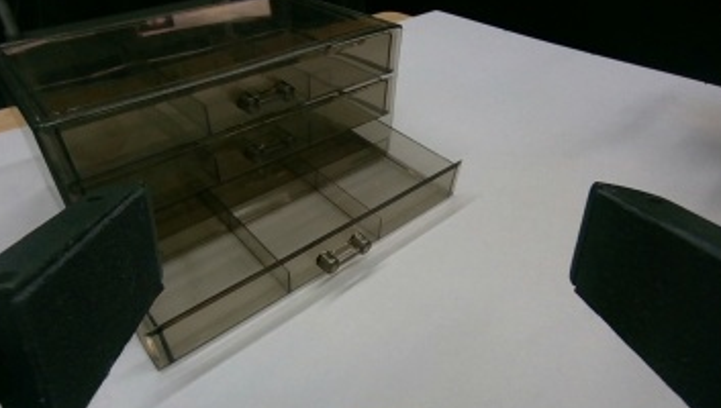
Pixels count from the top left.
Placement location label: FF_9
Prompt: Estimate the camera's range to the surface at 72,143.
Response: 19.9 cm

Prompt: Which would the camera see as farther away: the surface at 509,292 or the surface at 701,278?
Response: The surface at 509,292

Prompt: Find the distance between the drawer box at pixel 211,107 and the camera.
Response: 24.2 cm

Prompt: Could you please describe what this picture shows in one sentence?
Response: A smoky, see-through plastic drawer unit stands on a white surface with its lowest visible drawer pulled open, while two dark gripper fingers show at the left and right edges.

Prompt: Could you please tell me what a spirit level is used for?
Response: A spirit level is used to check whether a surface is perfectly horizontal or vertical.

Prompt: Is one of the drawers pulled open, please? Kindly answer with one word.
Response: Yes

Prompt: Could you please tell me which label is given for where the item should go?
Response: FF_9

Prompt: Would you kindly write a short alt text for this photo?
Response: Two dark gripper fingers in front of a translucent drawer organizer with one drawer open.

